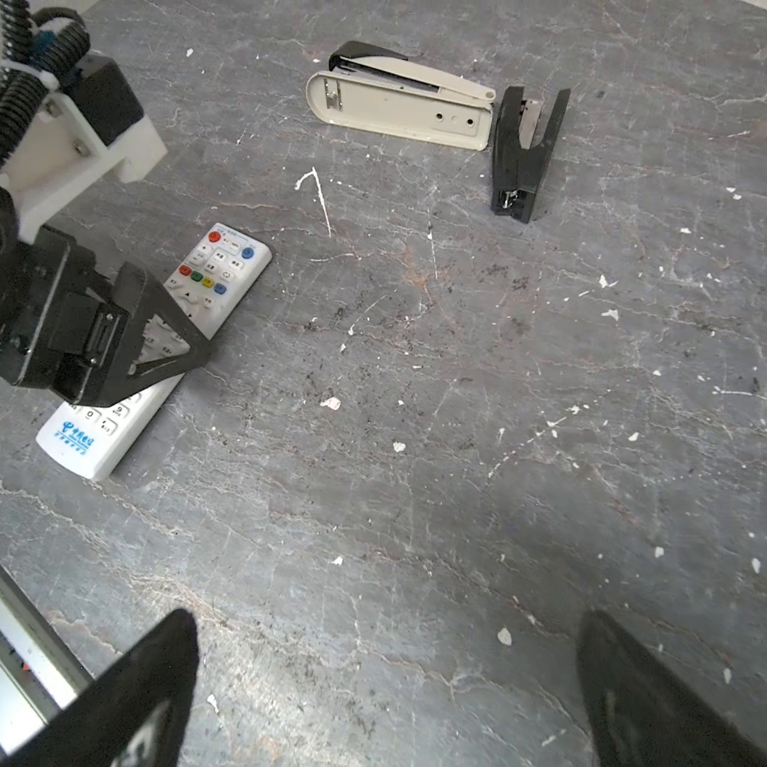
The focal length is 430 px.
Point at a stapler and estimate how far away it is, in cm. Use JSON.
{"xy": [385, 94], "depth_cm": 34.7}
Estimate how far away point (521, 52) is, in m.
0.393
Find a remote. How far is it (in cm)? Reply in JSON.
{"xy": [86, 438], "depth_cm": 26.7}
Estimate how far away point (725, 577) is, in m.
0.235
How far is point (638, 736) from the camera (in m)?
0.078
